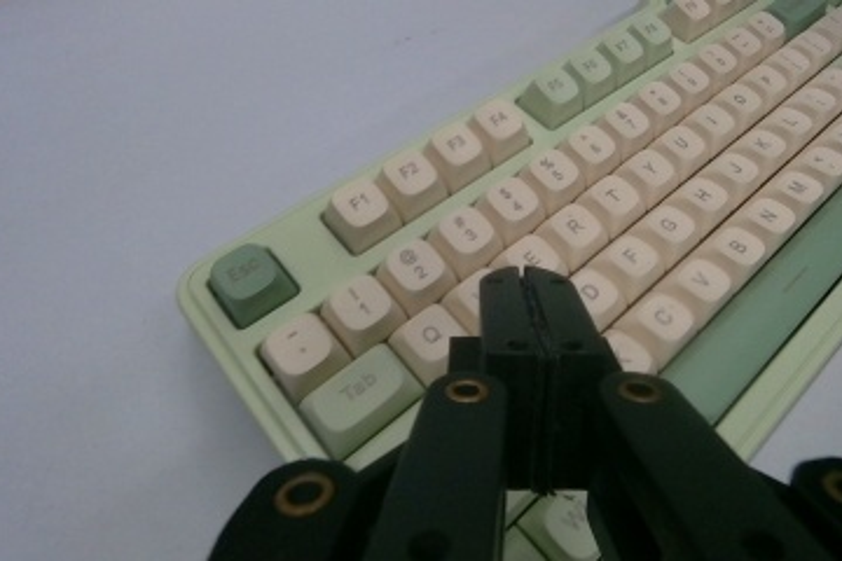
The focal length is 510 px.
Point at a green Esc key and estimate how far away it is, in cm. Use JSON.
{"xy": [251, 286], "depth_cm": 13.5}
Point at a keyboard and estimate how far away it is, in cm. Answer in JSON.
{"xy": [714, 167], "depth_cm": 17.5}
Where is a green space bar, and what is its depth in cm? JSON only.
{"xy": [714, 368], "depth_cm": 13.4}
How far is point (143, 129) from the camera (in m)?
0.223
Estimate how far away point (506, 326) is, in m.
0.082
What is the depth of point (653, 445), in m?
0.058
